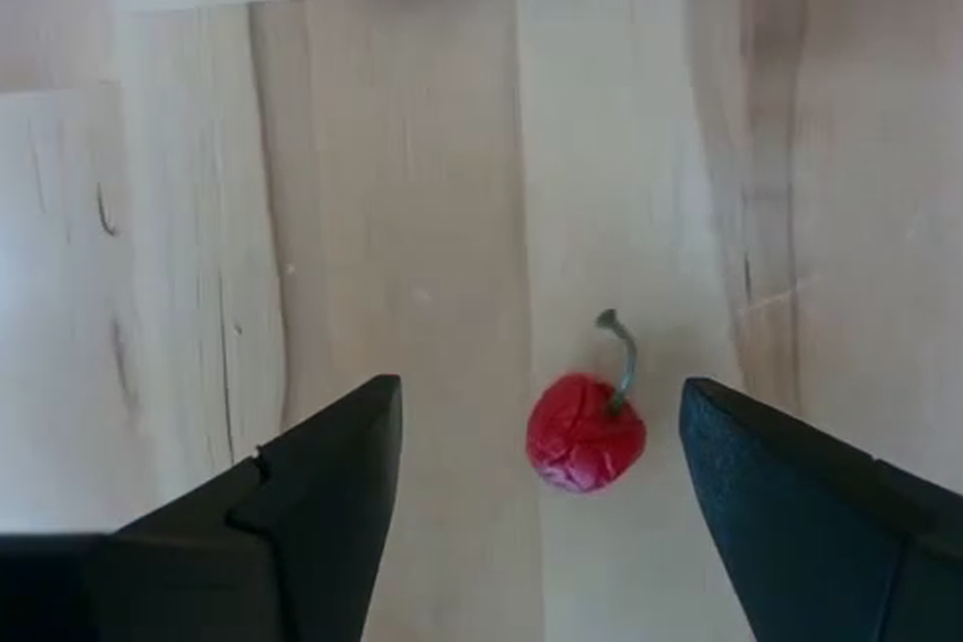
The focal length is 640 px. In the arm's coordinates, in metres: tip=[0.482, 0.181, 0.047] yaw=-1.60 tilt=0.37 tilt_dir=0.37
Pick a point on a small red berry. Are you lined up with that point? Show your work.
Small red berry: at (587, 432)
Going straight down, the gripper lands at: (552, 380)
Offset right in the picture ≈ 0.007 m
Offset up in the picture ≈ -0.011 m
Picture right, in the arm's axes = (cos(yaw), sin(yaw)) = (cos(-1.60), sin(-1.60)) = (-0.029, -1.000)
Picture up, in the arm's axes = (-sin(yaw), cos(yaw)) = (1.000, -0.029)
Move = offset right · picture right + offset up · picture up = 0.007 · (-0.029, -1.000) + (-0.011) · (1.000, -0.029) = (-0.011, -0.007) m
Goal = tip + move = (0.482, 0.181) + (-0.011, -0.007) = (0.471, 0.174) m
Length of the move = √((-0.011)² + (-0.007)²) = 0.013 m
Lined up (within 0.02 m)? 0.013 < 0.02, so yes
